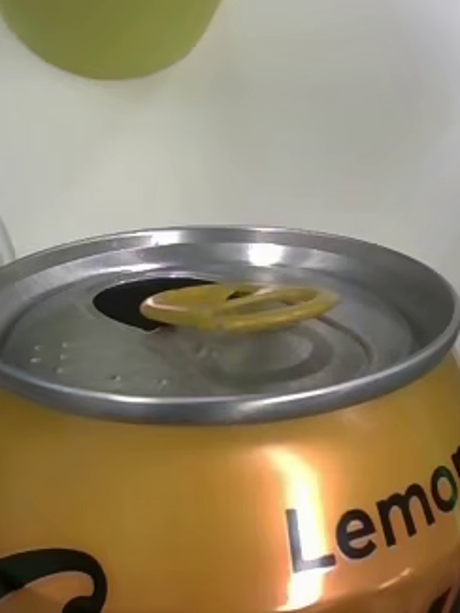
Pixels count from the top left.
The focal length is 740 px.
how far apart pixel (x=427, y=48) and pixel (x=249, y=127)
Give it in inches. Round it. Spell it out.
six inches
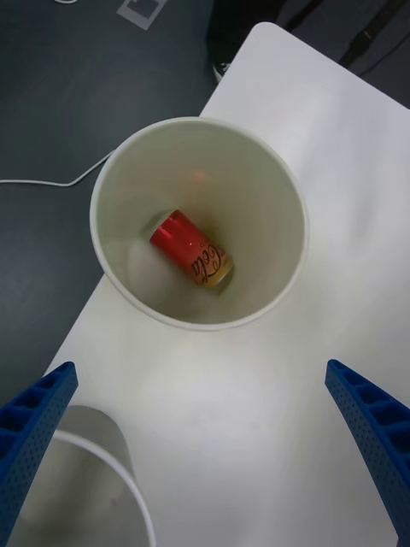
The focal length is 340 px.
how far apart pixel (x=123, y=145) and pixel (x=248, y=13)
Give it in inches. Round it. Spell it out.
fifty-six inches
